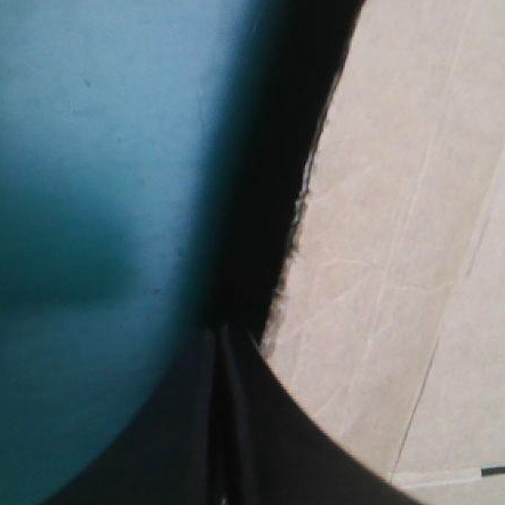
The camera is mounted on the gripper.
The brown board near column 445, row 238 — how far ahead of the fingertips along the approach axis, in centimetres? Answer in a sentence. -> Projected onto the approach axis, the distance from the fingertips to the brown board near column 445, row 238 comes to 7.8 centimetres.
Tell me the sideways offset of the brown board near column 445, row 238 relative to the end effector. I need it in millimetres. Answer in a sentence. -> The left/right displacement of the brown board near column 445, row 238 relative to the tool tip is 79 millimetres right.
